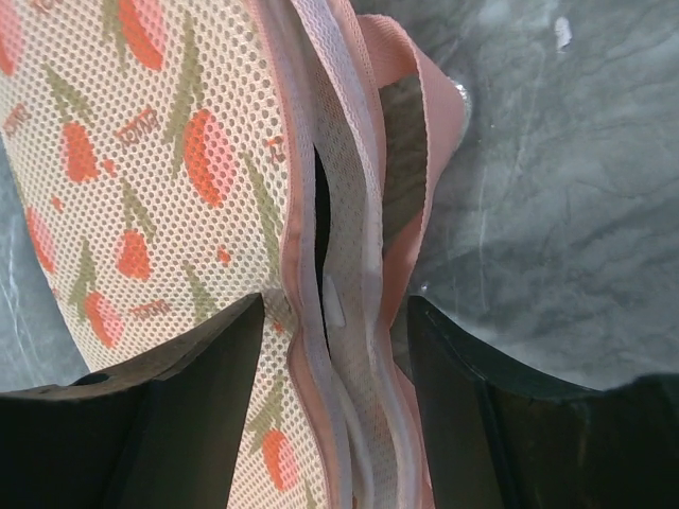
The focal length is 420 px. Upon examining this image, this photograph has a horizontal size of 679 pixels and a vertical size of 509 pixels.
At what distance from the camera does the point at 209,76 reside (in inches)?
4.79

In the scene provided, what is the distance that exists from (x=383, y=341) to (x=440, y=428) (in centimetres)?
5.8

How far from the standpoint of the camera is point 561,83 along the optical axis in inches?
4.42

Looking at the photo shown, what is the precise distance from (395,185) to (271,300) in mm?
59

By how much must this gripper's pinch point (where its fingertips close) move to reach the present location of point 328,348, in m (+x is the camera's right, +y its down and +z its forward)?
(-0.002, 0.016, 0.001)

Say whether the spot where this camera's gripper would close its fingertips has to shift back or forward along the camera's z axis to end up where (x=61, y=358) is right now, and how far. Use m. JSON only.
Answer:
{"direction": "forward", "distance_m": 0.217}

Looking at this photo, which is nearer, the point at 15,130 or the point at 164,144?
the point at 164,144

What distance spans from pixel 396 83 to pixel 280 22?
0.04 meters

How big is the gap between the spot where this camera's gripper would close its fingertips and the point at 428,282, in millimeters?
36

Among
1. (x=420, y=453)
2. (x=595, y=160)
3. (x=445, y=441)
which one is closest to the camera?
(x=445, y=441)

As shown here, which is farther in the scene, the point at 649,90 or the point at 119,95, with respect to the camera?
the point at 119,95

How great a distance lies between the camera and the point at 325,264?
145 mm

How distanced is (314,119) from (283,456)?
12.6 centimetres

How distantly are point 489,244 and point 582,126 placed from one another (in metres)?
0.04

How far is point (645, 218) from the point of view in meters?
0.11

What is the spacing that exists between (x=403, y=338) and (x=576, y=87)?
0.340ft

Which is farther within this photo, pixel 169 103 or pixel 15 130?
pixel 15 130

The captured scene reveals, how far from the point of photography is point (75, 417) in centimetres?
4.9

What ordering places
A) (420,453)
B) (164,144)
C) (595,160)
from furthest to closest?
(420,453)
(164,144)
(595,160)

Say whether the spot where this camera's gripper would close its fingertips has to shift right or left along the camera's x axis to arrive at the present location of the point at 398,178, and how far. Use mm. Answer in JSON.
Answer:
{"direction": "right", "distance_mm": 23}

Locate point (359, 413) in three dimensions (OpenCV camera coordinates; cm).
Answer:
(0.4, 6.1, 15.7)

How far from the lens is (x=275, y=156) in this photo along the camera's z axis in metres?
0.12

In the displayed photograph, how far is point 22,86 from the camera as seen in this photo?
15.6cm

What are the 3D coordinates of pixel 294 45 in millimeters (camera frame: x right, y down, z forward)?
(-14, -55, 110)

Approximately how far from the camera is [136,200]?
0.15 metres

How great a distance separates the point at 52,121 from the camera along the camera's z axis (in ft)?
0.52

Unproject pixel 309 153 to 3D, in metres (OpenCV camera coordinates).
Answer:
(-0.011, -0.027, 0.114)
